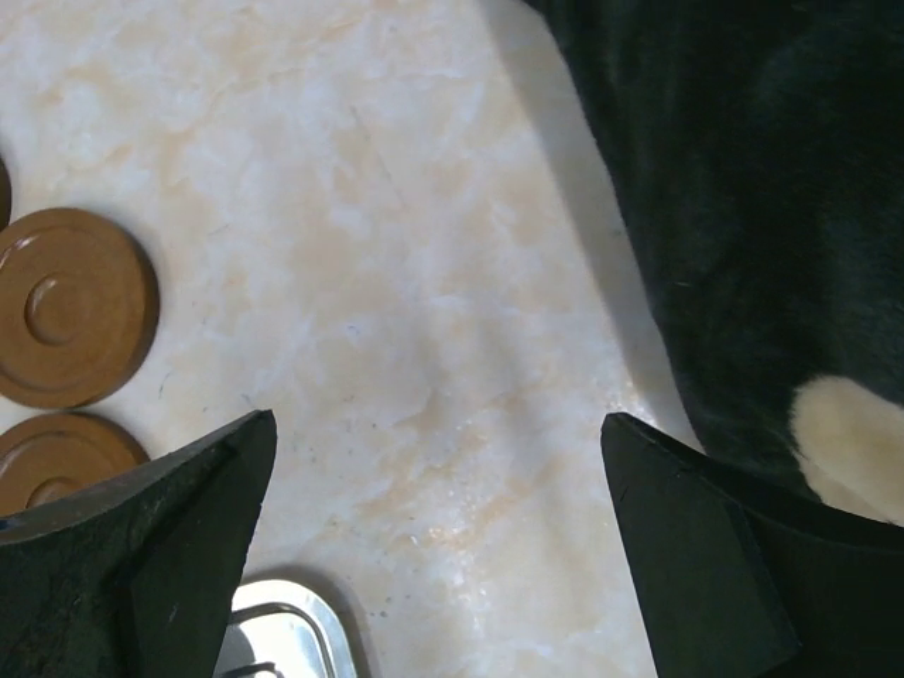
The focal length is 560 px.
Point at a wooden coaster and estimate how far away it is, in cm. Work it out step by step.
Position in the image: (79, 304)
Endpoints: (79, 211), (79, 406)
Size in pixels = 406 - 211 = 195 px
Real size ~ 10.4 cm
Depth = focal length * real size / size in pixels = 560 * 10.4 / 195 = 29.9 cm
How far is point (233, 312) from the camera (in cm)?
29.0
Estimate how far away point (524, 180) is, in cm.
27.7
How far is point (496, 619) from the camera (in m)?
0.261
